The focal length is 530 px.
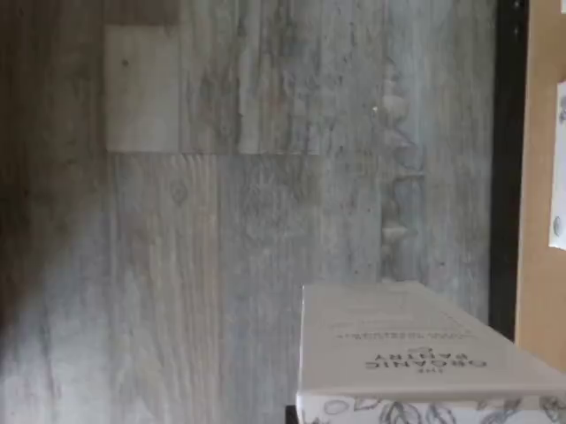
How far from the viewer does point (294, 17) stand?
1.499 feet

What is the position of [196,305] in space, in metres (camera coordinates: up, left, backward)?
(-0.074, 0.083, -0.471)

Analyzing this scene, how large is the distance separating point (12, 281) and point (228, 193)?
0.671 feet

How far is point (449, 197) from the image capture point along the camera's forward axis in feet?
1.535

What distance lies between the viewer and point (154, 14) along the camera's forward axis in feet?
1.500

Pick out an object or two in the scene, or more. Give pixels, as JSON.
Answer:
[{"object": "box", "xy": [416, 349]}]

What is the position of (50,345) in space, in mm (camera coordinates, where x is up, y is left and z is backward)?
(-110, 212, -474)

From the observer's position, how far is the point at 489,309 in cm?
46.9

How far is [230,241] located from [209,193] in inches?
1.83

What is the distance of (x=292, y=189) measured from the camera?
0.465m

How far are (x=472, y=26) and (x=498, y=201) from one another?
5.97 inches

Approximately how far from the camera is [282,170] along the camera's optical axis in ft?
1.522

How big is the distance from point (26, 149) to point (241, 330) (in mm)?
244

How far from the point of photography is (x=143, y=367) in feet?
1.558

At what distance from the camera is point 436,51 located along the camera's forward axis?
46.0 centimetres
